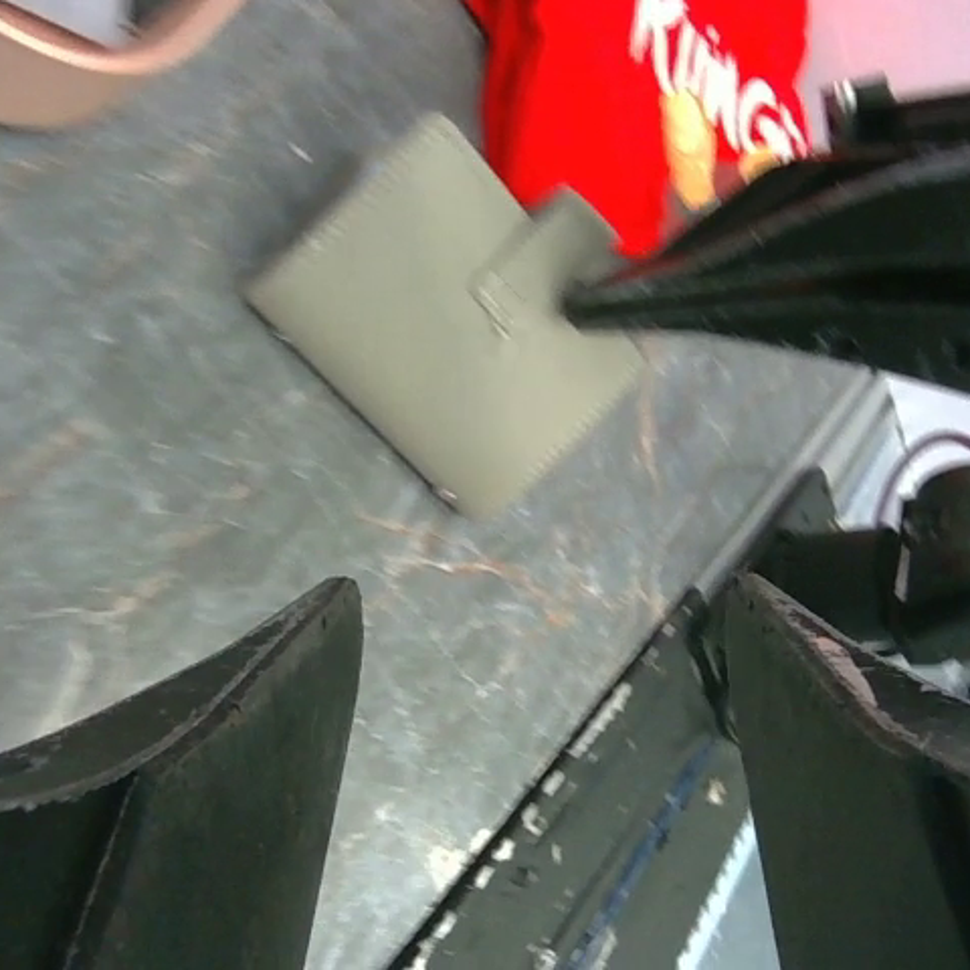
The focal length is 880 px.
Point to the card holder, then give the depth in cm.
(419, 324), 25.3 centimetres
